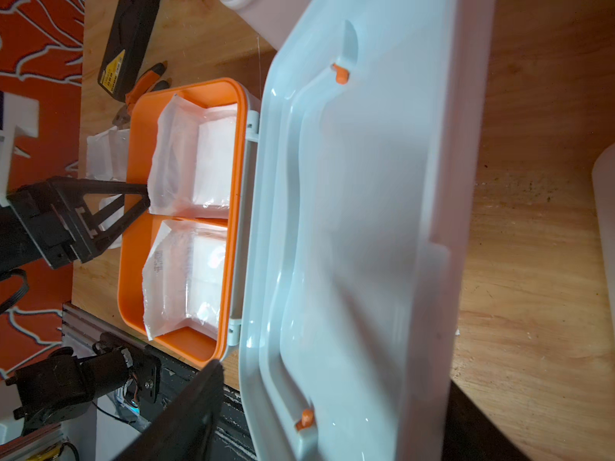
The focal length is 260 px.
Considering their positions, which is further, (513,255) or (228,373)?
(228,373)

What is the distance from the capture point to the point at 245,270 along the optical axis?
0.211 m

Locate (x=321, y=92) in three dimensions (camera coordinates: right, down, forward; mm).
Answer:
(9, -75, 149)

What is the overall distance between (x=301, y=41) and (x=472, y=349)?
0.266m

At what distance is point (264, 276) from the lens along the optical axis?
20.8 centimetres

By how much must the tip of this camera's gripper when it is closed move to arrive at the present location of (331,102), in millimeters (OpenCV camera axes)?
(7, -114, 43)

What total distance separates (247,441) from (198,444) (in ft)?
1.173

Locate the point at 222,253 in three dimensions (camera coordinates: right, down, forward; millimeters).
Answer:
(-74, 18, 233)

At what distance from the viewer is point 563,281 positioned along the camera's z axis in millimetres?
195

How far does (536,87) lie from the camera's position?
0.666 feet

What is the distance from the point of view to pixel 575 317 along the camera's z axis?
0.192 meters

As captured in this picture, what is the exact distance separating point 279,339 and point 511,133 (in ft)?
0.824

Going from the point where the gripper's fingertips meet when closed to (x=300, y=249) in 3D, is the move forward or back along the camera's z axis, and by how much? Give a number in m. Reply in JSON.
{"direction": "forward", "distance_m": 0.089}

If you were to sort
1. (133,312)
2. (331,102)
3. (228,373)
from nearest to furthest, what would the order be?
(331,102) → (133,312) → (228,373)

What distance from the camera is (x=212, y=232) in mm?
243

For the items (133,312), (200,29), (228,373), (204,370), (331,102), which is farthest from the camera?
(200,29)

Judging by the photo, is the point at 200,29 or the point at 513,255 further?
the point at 200,29

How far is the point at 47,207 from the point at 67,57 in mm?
667

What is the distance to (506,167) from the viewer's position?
214 mm

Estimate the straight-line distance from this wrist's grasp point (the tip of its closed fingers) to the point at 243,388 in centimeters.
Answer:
12.1

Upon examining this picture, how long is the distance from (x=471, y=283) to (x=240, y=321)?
0.204m

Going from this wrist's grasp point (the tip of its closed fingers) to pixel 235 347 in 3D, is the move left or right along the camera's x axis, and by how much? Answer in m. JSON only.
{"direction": "left", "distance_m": 0.064}

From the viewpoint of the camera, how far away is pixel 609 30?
180 millimetres

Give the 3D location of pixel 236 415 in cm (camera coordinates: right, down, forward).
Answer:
(-10.0, 24.4, 37.8)

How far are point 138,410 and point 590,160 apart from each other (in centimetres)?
70.6

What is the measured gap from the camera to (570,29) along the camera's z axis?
19.1 cm

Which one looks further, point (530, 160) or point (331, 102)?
point (530, 160)
